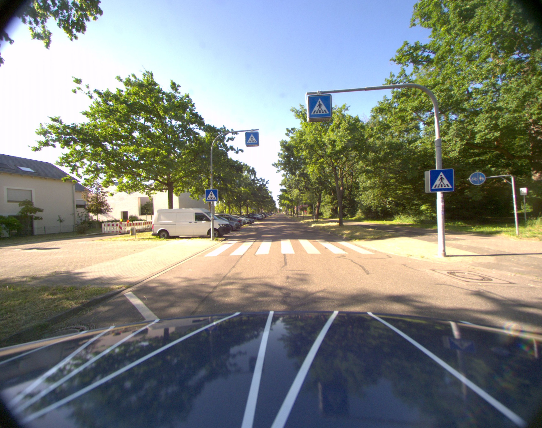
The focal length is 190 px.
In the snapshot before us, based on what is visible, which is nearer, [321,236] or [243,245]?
[243,245]

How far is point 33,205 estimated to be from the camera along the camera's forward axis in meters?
20.3

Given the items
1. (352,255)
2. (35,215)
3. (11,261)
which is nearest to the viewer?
(352,255)

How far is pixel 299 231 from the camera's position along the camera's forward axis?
56.8 ft

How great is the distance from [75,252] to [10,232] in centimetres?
2101

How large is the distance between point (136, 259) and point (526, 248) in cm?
1514

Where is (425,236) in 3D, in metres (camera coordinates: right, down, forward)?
(8.86, 1.17, 11.03)

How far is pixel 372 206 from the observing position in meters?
26.4

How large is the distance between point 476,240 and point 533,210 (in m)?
10.4

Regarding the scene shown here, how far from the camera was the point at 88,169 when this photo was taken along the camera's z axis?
14.8 metres

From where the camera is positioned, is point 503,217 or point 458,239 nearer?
point 458,239

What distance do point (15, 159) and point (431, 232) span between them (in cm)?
4380

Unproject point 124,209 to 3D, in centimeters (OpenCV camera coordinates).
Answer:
(-3559, -155, 4580)

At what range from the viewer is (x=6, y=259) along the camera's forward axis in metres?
8.41

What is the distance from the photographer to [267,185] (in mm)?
62670

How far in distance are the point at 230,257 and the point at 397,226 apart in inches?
623

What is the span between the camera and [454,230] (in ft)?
40.2

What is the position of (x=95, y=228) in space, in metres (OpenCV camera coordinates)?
(-24.28, 1.76, 26.11)

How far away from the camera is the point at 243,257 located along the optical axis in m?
7.54

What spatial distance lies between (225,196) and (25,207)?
22.8m

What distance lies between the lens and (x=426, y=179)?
20.7 ft

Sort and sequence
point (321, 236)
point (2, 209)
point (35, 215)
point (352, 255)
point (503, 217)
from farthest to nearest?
1. point (503, 217)
2. point (35, 215)
3. point (2, 209)
4. point (321, 236)
5. point (352, 255)

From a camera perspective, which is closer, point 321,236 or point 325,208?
point 321,236
